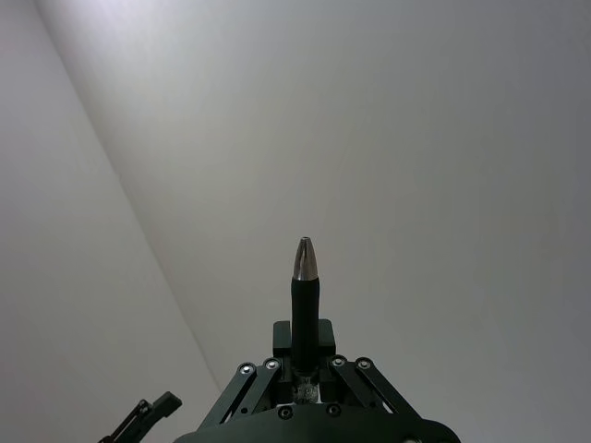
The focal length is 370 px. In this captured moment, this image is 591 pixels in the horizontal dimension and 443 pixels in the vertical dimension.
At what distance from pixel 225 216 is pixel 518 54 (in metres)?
0.43

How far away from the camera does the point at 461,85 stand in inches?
9.94

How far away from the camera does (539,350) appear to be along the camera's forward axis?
0.28 metres

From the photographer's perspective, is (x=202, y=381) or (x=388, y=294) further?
(x=202, y=381)

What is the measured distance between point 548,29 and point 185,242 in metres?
0.63

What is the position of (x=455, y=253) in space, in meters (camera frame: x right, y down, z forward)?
(0.136, 0.027, 0.306)

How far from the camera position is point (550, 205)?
24.2cm

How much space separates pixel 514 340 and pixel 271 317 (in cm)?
36.1

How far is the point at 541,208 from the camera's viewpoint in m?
0.25

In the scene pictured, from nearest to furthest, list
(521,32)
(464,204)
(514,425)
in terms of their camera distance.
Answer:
(521,32), (464,204), (514,425)

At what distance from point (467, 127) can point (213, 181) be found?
1.239 feet

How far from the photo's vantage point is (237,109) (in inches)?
17.37

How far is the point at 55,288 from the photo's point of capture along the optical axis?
2.434ft

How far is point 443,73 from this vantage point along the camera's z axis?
0.846 feet

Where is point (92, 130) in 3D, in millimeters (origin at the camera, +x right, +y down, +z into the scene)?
(-479, -218, 860)

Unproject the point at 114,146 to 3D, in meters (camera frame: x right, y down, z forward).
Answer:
(-0.388, -0.164, 0.783)

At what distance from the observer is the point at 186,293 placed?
81.1 cm

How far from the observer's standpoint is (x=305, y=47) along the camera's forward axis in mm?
333

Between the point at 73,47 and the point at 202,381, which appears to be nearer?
the point at 73,47

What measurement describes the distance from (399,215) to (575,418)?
210mm

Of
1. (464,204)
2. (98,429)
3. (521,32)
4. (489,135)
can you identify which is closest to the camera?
(521,32)

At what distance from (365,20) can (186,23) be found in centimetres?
26.6

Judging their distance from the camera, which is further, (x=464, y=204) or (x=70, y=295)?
(x=70, y=295)
